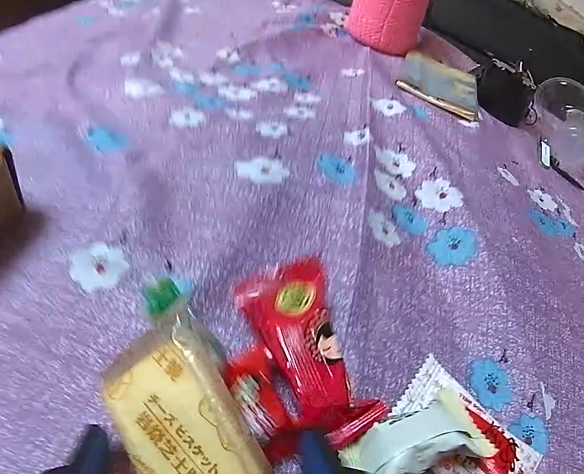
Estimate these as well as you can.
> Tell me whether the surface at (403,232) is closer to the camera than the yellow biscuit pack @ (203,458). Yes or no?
No.
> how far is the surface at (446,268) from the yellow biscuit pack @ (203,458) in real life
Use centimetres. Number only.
14.6
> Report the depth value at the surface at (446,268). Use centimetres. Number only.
18.8
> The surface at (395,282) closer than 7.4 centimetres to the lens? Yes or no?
No.
